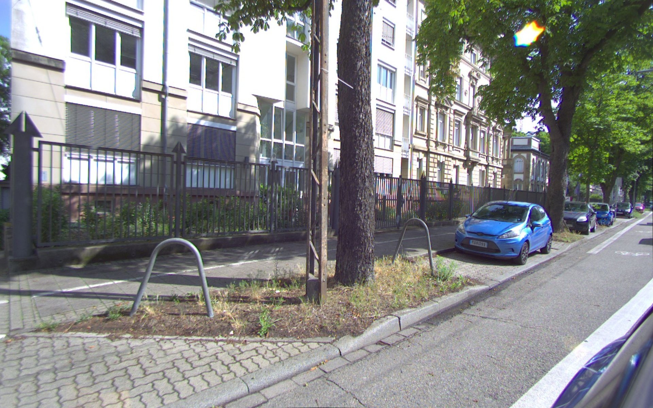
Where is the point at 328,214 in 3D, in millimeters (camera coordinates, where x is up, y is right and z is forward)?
(-171, 78, 4203)

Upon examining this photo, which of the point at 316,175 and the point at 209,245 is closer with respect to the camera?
the point at 316,175

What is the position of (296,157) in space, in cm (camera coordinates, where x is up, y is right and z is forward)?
(219, -136, 1807)

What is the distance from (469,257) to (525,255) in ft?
4.05

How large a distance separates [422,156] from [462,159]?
6.98 metres

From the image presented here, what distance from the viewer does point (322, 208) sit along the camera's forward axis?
412 cm

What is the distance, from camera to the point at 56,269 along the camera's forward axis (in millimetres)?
5504

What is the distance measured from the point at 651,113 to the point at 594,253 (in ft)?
64.1

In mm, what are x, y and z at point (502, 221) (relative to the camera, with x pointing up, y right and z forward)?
(-516, 4496, 8394)

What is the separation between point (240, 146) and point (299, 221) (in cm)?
651

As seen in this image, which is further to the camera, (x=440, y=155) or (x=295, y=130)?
(x=440, y=155)

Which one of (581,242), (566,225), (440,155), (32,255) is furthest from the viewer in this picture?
(440,155)

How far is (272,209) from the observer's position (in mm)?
8907

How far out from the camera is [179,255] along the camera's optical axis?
22.4ft

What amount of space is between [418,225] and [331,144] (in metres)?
11.3

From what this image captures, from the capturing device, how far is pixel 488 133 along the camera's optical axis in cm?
3431

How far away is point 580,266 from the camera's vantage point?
7993mm

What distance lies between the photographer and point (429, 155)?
2613 cm

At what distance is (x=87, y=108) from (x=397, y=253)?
10.6m

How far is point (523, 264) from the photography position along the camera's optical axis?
804 cm

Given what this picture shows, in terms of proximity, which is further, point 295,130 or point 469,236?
point 295,130

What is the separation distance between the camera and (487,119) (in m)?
16.4

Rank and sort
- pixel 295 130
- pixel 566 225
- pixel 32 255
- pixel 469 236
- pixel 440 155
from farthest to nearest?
pixel 440 155, pixel 295 130, pixel 566 225, pixel 469 236, pixel 32 255
